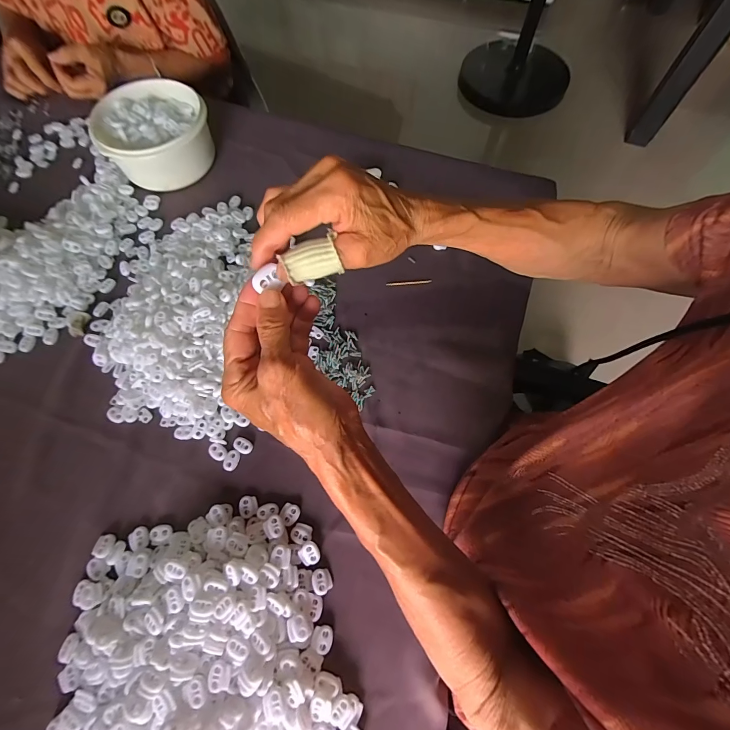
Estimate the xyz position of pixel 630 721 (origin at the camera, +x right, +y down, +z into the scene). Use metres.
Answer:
(0.107, 0.144, 0.144)

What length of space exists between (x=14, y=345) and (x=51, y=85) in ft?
1.61

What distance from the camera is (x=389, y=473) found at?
9.98 inches

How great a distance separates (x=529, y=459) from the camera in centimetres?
31.0

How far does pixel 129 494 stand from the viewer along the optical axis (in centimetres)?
38.7

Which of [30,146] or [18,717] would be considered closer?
[18,717]

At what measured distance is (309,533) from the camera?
1.217 feet

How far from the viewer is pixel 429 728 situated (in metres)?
0.31

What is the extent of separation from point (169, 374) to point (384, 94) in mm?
2164

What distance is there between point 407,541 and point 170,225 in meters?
0.54

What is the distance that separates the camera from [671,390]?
21.3 cm

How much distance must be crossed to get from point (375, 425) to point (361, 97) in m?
2.25

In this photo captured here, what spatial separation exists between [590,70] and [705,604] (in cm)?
181.9

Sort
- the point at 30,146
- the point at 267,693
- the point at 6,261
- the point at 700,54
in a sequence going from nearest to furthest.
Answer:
the point at 267,693, the point at 6,261, the point at 30,146, the point at 700,54

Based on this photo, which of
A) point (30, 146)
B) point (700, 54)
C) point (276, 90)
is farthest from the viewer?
point (276, 90)

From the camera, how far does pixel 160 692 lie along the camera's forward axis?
295mm

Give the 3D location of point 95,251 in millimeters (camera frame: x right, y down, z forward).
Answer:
(-373, -156, 493)

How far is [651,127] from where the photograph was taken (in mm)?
1202

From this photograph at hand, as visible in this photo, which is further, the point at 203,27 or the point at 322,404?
the point at 203,27

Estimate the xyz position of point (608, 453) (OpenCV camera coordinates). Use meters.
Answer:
(0.172, 0.062, 0.252)

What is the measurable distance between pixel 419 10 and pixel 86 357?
193.9 centimetres

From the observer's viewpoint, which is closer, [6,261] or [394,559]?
[394,559]

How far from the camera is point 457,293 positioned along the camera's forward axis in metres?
0.49
